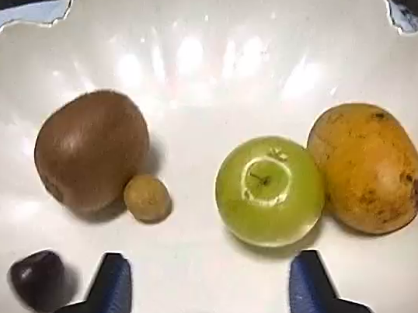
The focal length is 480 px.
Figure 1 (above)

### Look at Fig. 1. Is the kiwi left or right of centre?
left

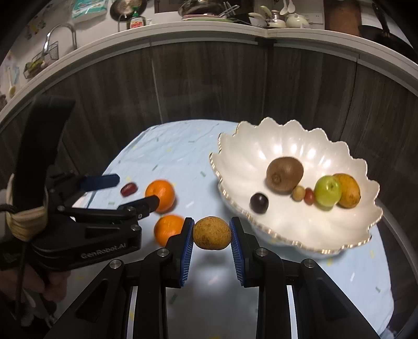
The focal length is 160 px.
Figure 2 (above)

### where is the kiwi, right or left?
right

